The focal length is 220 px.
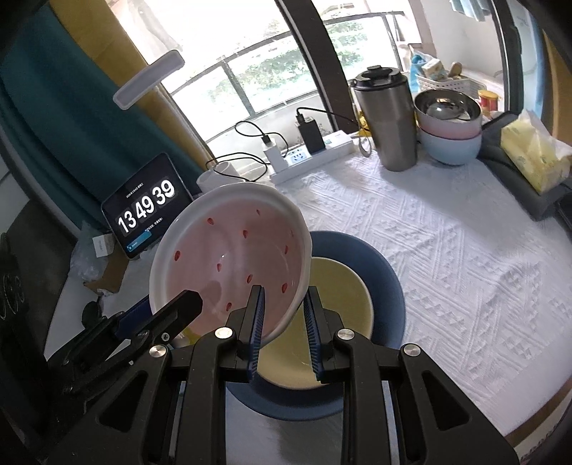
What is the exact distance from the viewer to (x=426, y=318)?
0.179 metres

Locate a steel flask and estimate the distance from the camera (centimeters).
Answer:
(387,118), 26.0 centimeters

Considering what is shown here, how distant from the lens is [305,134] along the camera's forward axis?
1.292 feet

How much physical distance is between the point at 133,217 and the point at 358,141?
56.4 centimetres

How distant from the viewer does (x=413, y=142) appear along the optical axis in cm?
28.4

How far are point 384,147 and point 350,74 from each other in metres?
1.886

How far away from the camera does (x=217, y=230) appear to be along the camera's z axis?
172 mm

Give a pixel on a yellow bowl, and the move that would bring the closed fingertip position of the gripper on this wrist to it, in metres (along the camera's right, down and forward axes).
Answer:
[351,298], offset (0.055, 0.016, 0.039)

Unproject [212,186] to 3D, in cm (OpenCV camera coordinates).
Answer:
(-15.3, -10.4, 45.5)

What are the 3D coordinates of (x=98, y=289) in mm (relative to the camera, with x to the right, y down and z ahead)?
(-495, 150, 422)

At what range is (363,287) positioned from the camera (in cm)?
16.3

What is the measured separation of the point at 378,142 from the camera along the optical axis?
1.016 feet

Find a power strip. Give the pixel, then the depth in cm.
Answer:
(311,157), 41.7 cm

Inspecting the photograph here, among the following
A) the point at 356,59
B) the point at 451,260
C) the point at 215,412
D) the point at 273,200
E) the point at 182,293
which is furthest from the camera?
the point at 356,59

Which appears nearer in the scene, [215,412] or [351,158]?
[215,412]

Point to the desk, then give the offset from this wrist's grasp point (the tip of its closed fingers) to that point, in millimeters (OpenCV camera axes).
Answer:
[447,250], offset (195, -16, 81)

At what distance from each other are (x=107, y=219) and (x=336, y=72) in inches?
27.47

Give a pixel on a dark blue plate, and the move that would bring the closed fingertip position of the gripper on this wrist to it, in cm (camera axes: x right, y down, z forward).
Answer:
(386,271), offset (7.8, -0.7, 2.5)

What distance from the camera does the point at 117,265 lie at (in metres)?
0.462

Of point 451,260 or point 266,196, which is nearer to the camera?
point 266,196

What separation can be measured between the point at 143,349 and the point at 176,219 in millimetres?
103

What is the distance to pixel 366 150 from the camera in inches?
15.75
